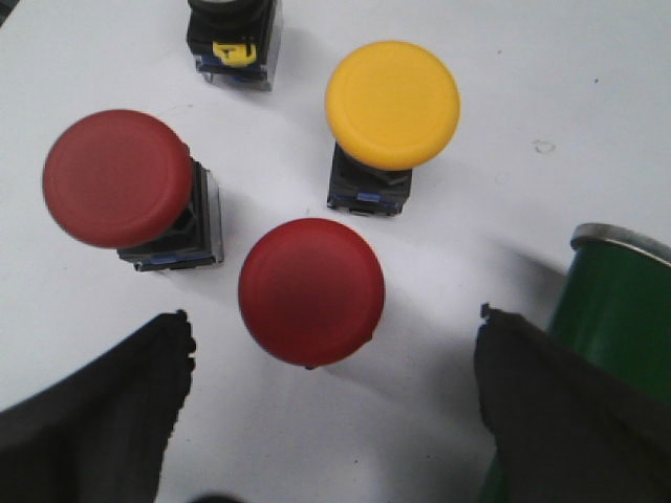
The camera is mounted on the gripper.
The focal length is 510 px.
### I'm curious how wide the red button seen at (310, 290) is.
3.8cm

